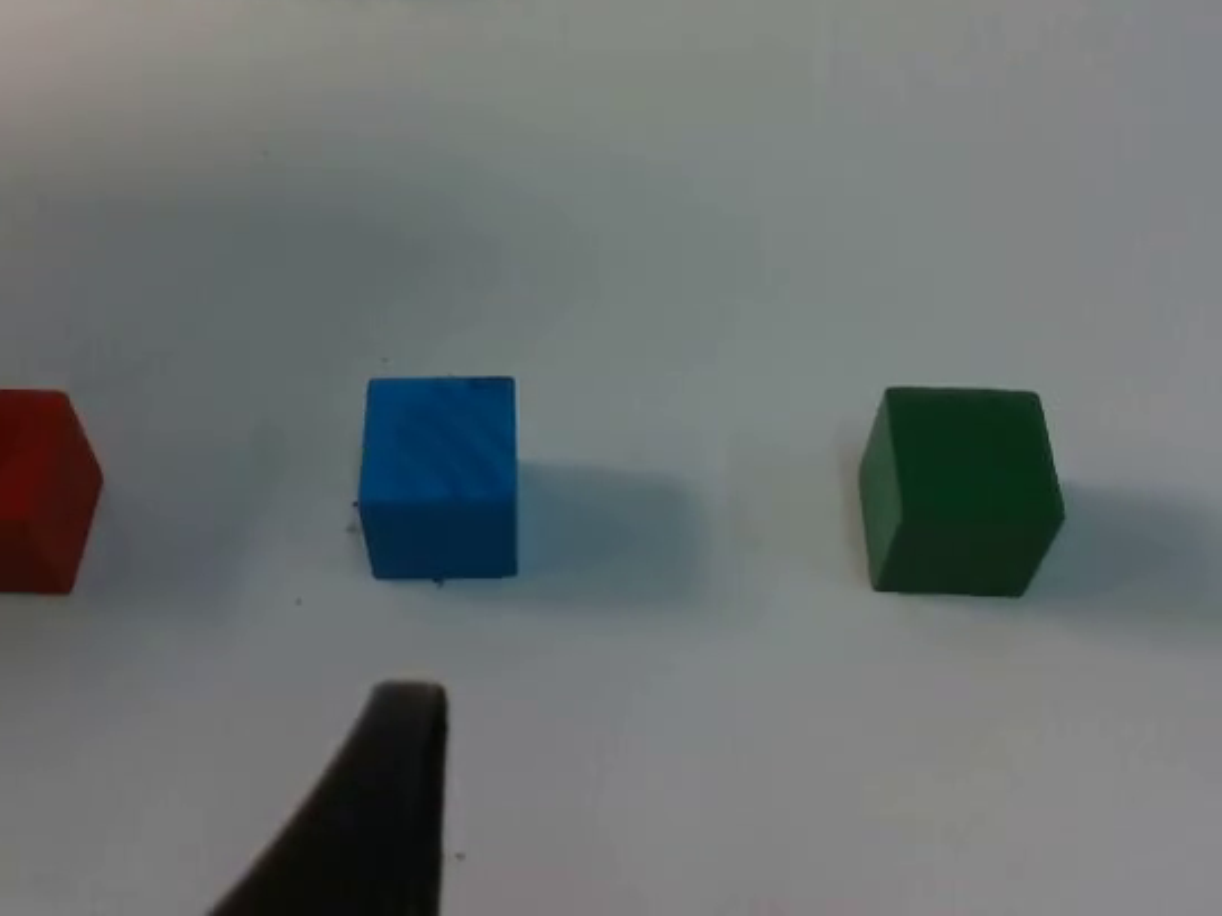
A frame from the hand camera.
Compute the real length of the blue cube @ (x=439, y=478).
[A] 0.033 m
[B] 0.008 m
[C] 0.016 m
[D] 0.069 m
D

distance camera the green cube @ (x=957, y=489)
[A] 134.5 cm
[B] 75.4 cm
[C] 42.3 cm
C

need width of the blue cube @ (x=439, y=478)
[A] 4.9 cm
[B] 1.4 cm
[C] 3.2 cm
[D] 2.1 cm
A

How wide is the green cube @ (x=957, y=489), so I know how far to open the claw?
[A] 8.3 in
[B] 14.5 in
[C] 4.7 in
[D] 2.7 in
D

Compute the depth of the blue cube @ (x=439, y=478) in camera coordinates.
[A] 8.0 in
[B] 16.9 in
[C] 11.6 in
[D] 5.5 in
B

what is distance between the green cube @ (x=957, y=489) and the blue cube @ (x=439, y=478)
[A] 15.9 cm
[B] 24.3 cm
A

